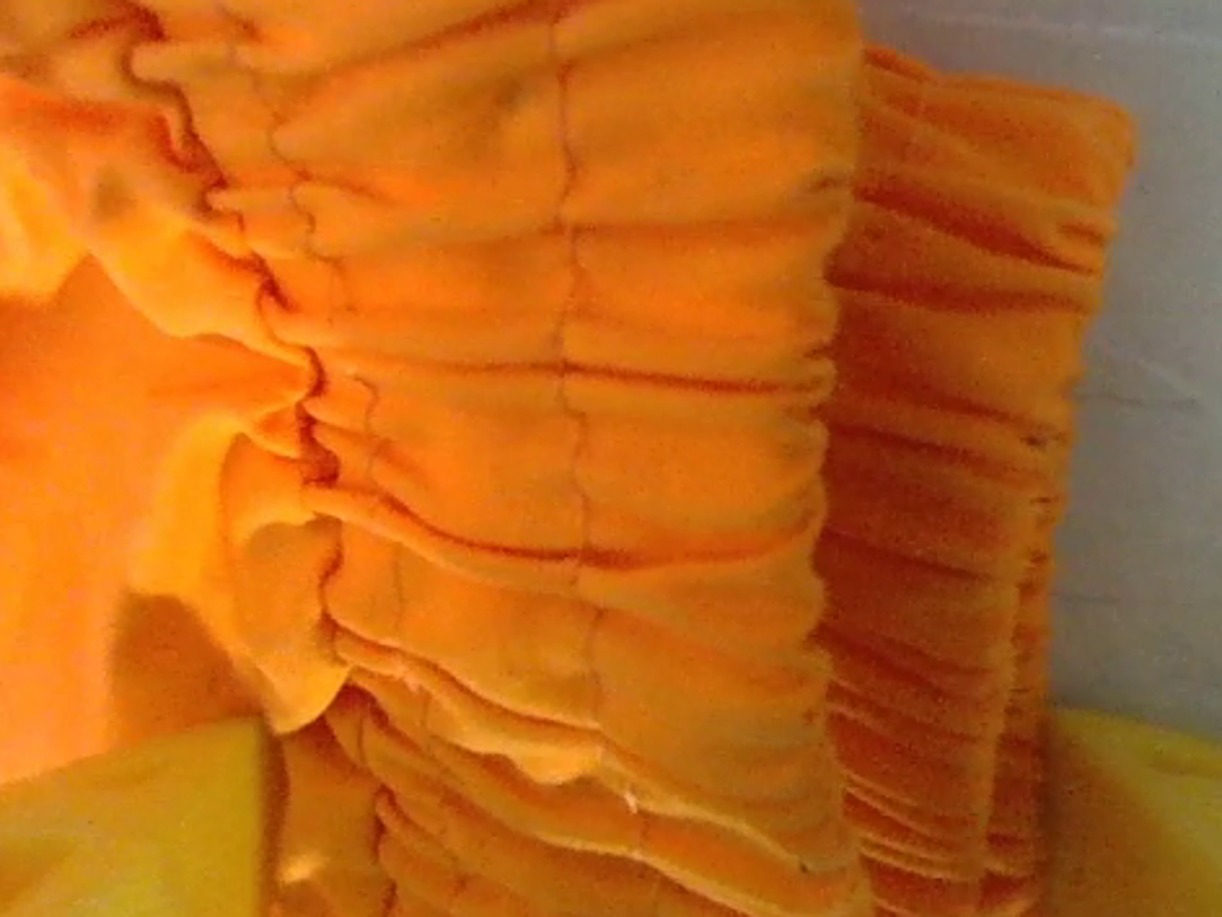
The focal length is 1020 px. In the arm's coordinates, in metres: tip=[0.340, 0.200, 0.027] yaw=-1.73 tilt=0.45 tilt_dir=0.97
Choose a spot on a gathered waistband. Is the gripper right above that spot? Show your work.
Gathered waistband: pixel (570, 356)
Going straight down, the gripper lands at: (651, 768)
Offset right in the image: about 0.001 m
Offset up in the image: about 0.043 m
Image right, in the arm's axes = (cos(yaw), sin(yaw)) = (cos(-1.73), sin(-1.73)) = (-0.159, -0.987)
Image up, in the arm's axes = (-sin(yaw), cos(yaw)) = (0.987, -0.159)
Move = offset right * image right + offset up * image up = 0.001 * (-0.159, -0.987) + 0.043 * (0.987, -0.159) = (0.042, -0.008) m
New position = tip + move = (0.340, 0.200) + (0.042, -0.008) = (0.382, 0.192) m
Length of the move = sqrt(0.042^2 + (-0.008)^2) = 0.043 m
Lined up (within 0.02 m)? 0.043 >= 0.02, so no
